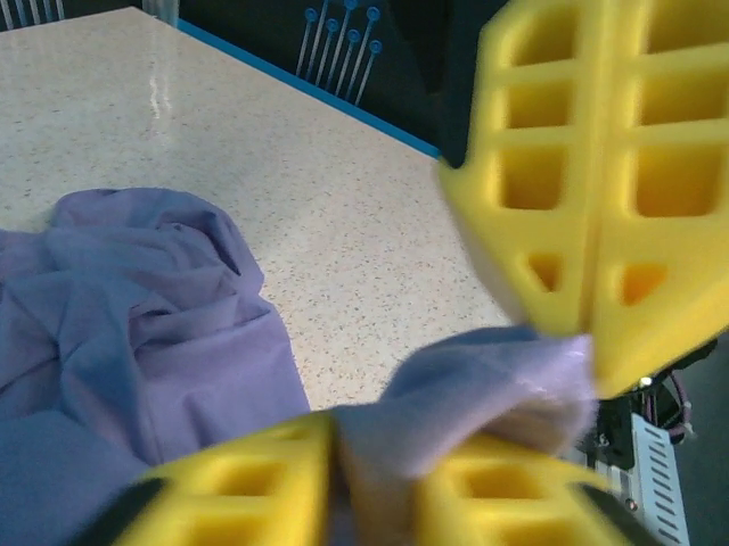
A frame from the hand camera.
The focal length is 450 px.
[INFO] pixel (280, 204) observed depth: 48.0 centimetres
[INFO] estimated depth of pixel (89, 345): 25.7 centimetres
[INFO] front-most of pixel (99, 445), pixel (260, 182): pixel (99, 445)
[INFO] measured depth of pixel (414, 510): 6.7 centimetres
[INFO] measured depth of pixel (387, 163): 60.9 centimetres
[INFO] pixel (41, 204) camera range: 38.1 centimetres
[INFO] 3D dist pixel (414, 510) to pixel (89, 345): 25.4 centimetres
